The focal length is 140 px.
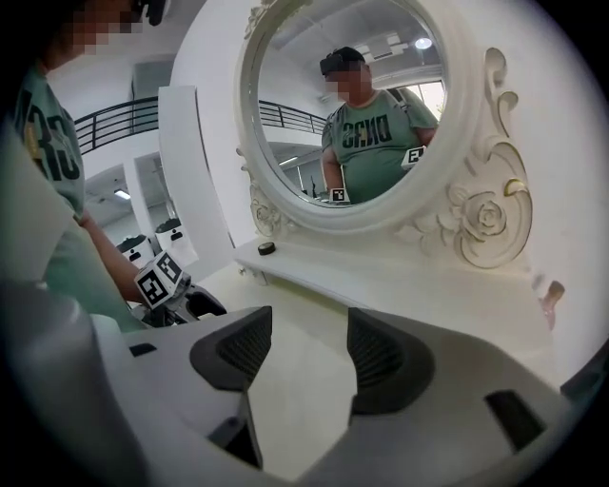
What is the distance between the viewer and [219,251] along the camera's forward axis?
2.844 feet

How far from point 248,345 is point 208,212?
38.02 inches

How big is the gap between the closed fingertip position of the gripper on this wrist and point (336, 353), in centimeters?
17.6

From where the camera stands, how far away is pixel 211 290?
17.07 inches

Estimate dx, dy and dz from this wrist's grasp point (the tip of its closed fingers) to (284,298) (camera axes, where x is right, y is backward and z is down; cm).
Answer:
(-5.2, -24.5, 9.6)

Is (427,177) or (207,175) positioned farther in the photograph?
(207,175)

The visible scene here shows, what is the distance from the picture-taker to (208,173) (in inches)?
29.81

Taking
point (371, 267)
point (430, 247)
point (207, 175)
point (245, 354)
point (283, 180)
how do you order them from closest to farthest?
1. point (245, 354)
2. point (430, 247)
3. point (371, 267)
4. point (283, 180)
5. point (207, 175)

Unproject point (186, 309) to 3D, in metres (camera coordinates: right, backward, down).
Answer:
(-0.232, -0.211, 0.134)

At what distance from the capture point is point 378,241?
0.806 feet

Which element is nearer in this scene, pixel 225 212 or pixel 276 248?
pixel 276 248

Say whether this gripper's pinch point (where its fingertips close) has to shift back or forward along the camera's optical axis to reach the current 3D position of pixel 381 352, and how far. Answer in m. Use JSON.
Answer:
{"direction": "back", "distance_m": 0.051}

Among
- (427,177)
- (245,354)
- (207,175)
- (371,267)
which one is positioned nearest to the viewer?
(245,354)

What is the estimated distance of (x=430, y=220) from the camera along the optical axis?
0.174 metres

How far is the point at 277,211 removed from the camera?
1.337ft

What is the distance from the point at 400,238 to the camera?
0.217m

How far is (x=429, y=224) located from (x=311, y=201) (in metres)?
0.245

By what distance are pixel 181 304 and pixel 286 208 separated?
1.025 ft

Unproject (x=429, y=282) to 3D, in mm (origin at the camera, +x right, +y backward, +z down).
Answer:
(190, -177, 65)

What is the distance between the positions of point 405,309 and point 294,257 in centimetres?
25.3

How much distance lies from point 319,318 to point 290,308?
0.246 feet

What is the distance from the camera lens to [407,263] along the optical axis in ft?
0.727

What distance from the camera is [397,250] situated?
22.9 centimetres

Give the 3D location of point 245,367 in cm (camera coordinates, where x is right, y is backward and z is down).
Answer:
(-3.5, -6.1, 7.1)

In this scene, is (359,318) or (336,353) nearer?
(359,318)

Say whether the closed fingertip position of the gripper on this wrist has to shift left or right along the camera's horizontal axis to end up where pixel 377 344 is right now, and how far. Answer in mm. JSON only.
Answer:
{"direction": "right", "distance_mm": 43}

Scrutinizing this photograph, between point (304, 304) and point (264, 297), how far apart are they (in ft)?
0.401
